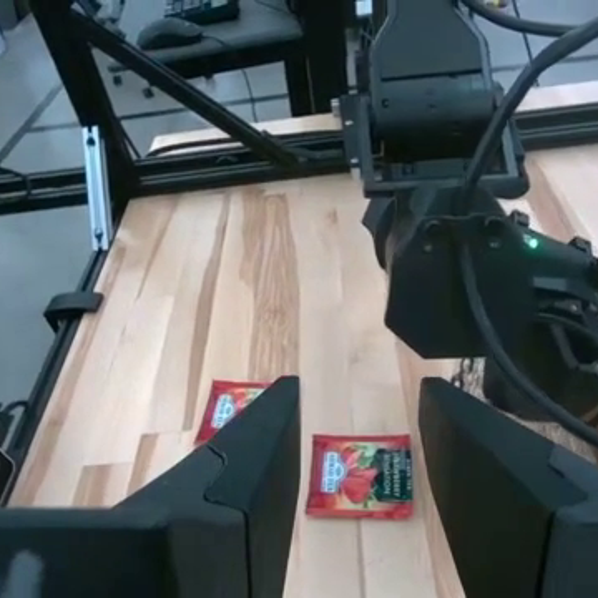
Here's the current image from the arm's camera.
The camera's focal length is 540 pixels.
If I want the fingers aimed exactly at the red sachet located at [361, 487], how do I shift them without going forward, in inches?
right: 1.1 in / down: 8.1 in
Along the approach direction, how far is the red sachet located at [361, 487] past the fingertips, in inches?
8.7 in
